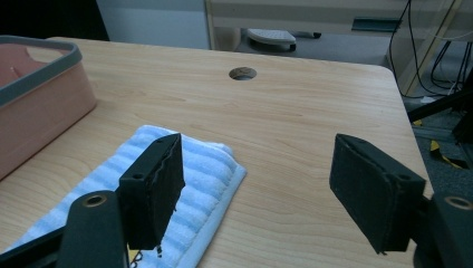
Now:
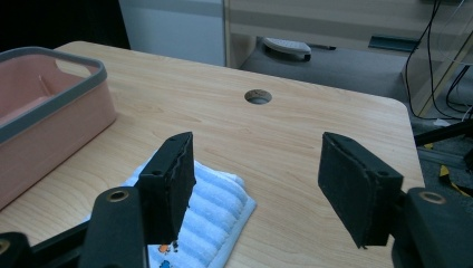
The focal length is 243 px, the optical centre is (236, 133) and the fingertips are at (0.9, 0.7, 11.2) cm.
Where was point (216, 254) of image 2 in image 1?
[207, 220]
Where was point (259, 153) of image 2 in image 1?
[246, 124]
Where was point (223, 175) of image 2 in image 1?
[210, 145]
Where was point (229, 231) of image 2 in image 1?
[218, 197]
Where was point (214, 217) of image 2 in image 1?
[202, 185]
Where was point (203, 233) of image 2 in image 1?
[191, 201]
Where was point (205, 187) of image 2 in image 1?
[192, 157]
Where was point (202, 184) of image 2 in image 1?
[188, 156]
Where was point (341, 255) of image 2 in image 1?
[337, 211]
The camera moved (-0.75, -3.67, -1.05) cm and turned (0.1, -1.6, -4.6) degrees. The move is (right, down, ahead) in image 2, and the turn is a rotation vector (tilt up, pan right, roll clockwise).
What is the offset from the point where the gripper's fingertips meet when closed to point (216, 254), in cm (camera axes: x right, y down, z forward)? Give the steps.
Same point in image 1: (207, 220)
Lens distortion: small
With the camera's turn undone = (207, 220) rotated by (-0.1, 1.6, 4.6) degrees = (207, 218)
Shift in y = 218 - 254 = -36 px
Pixels from centre = 218 - 133 = 85 px
Depth = (focal length * move down - pixels from centre * move ahead) / shift = (243 * (-3.67) - 85 * (-1.05)) / (-36) = (-891.81 - (-89.25)) / (-36) = -802.56 / (-36) = 22.3 cm
Right of the camera = (x - centre x) * depth / focal length = (216 - 236) * 22.3 / 243 = -1.8 cm
Down from the camera = (y - centre y) * depth / focal length = (254 - 133) * 22.3 / 243 = 11.1 cm
From the fingertips = (right, down, depth) - fingertips = (-1.8, 11.1, 22.3) - (0.9, 0.7, 11.2) = (-2.7, 10.4, 11.1) cm
Would the fingertips close on that exact spot? no
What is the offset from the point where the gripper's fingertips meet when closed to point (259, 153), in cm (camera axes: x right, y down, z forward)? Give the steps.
Same point in image 1: (246, 124)
Lens distortion: small
With the camera's turn undone = (246, 124) rotated by (-0.1, 1.6, 4.6) degrees = (253, 126)
Shift in y = 126 - 153 = -27 px
Pixels from centre = 126 - 133 = -7 px
Depth = (focal length * move down - pixels from centre * move ahead) / shift = (243 * (-3.67) - (-7) * (-1.05)) / (-27) = (-891.81 - 7.35) / (-27) = -899.16 / (-27) = 33.3 cm
Right of the camera = (x - centre x) * depth / focal length = (259 - 236) * 33.3 / 243 = 3.2 cm
Down from the camera = (y - centre y) * depth / focal length = (153 - 133) * 33.3 / 243 = 2.7 cm
From the fingertips = (right, down, depth) - fingertips = (3.2, 2.7, 33.3) - (0.9, 0.7, 11.2) = (2.3, 2.0, 22.1) cm
Would the fingertips close on that exact spot? no
